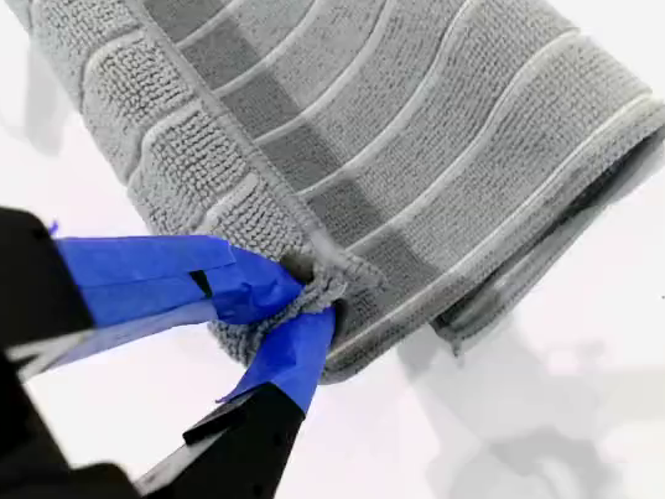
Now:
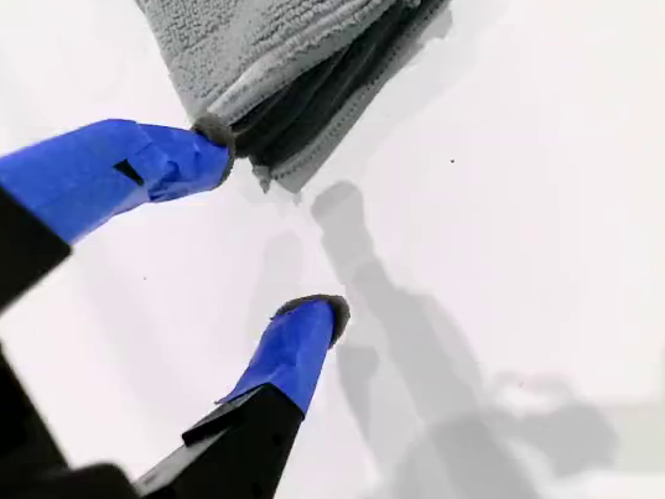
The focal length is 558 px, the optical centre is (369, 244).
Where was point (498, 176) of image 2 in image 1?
[663, 283]
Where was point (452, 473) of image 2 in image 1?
out of view
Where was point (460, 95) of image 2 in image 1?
[609, 209]
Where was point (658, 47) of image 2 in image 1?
out of view
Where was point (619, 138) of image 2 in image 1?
out of view
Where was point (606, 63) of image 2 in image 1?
out of view
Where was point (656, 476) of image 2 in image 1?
out of view
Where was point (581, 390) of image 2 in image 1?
out of view
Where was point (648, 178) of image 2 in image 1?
out of view
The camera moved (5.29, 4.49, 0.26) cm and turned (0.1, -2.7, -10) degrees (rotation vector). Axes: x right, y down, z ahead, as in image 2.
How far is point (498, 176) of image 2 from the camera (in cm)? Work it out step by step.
Same point in image 1: (663, 283)
Lens distortion: small
Without the rotation = (663, 283) rotated by (-0.1, 2.7, 10) degrees = (686, 339)
Parallax in x = 686 - 498 = 188 px
Pixels from centre = 686 - 369 = 317 px
Depth = (focal length × move right - pixels from centre × move ahead) / parallax = (558 × 5.29 - 317 × 0.26) / 188 = (2951.82 - 82.42) / 188 = 2869.4 / 188 = 15.3 cm
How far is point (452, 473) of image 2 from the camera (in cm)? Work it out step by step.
Same point in image 1: out of view, so can't triangulate
Depth ≈ 17.3 cm
